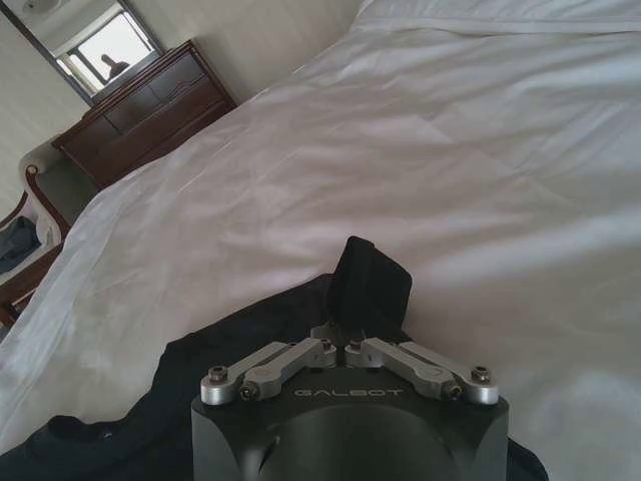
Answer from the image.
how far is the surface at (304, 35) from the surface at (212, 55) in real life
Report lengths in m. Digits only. 0.722
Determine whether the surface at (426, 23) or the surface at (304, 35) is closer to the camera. surface at (426, 23)
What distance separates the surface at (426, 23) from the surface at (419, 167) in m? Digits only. 0.520
